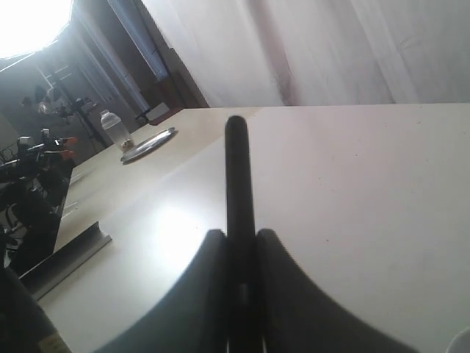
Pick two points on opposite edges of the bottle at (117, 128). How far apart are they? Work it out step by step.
Real span ≈ 8.9 cm
Opposite edges: (109, 135), (124, 124)
Span in pixels = sqrt((124 - 109)^2 + (135 - 124)^2) = 19 px
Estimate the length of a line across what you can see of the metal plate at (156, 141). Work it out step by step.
Real span ≈ 27.0 cm
Opposite edges: (121, 160), (176, 130)
Span in pixels = sqrt((176 - 121)^2 + (160 - 130)^2) = 63 px
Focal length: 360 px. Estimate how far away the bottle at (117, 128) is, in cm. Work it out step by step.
Depth = focal length * real span / span in pixels = 360 * 8.9 / 19 = 168.6 cm
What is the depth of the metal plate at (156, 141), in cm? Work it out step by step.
Depth = focal length * real span / span in pixels = 360 * 27.0 / 63 = 154.3 cm
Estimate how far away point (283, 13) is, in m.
0.942
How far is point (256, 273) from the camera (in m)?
0.104
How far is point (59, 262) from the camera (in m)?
0.704
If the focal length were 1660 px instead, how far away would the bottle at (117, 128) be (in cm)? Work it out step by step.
Depth = focal length * real span / span in pixels = 1660 * 8.9 / 19 = 777.6 cm
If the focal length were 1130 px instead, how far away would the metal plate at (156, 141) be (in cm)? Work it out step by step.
Depth = focal length * real span / span in pixels = 1130 * 27.0 / 63 = 484.3 cm
